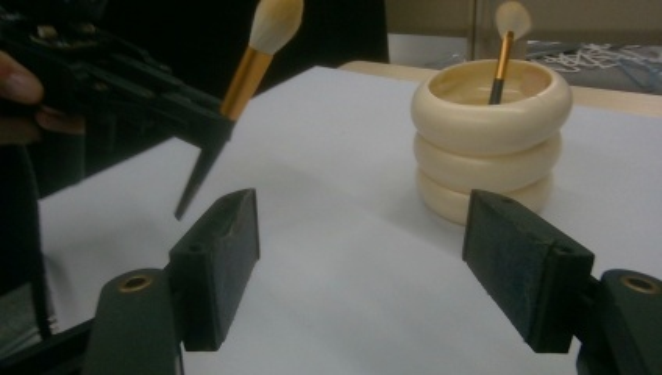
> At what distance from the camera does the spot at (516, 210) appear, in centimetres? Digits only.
8.5
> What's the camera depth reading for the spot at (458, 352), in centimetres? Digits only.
19.3
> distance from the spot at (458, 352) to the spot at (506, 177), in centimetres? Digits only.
11.4
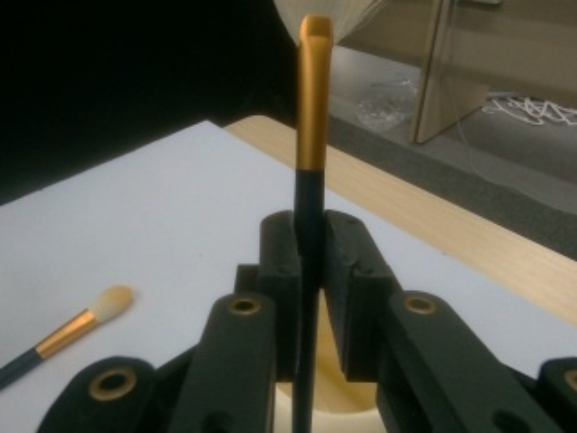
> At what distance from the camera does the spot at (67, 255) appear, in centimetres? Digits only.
38.3
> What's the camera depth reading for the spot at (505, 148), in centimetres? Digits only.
175.9
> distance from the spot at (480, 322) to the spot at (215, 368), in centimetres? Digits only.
31.2
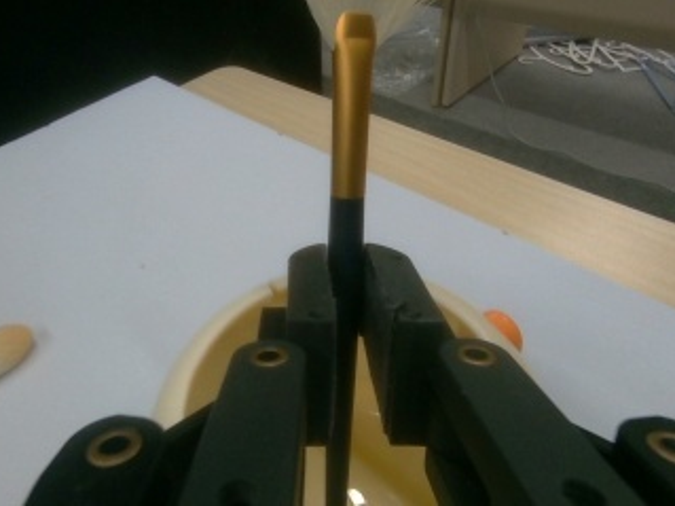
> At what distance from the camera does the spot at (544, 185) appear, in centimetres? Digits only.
36.1
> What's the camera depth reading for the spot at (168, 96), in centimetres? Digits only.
44.5
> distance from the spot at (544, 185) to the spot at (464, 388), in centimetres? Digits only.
33.7
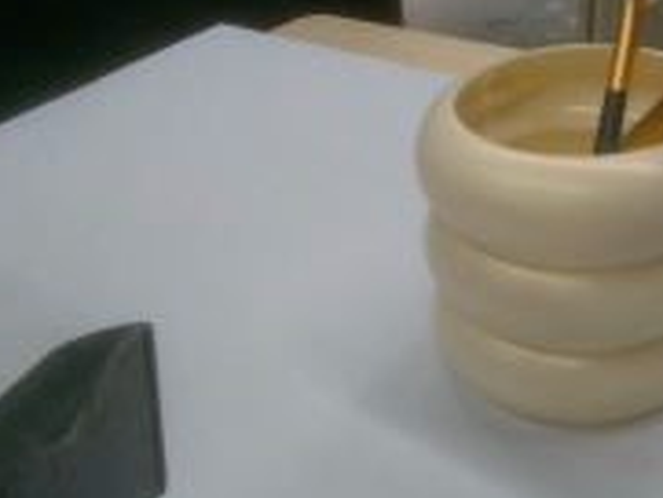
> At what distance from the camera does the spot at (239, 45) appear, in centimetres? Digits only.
61.1
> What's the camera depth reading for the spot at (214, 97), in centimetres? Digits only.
53.9
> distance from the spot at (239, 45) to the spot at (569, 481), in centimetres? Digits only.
45.3
